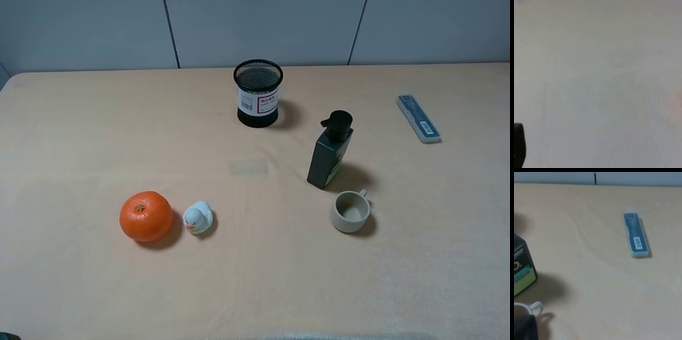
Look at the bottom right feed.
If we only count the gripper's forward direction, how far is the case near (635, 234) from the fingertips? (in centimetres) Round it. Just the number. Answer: 41
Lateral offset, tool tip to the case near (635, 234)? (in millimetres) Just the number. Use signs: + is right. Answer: 28
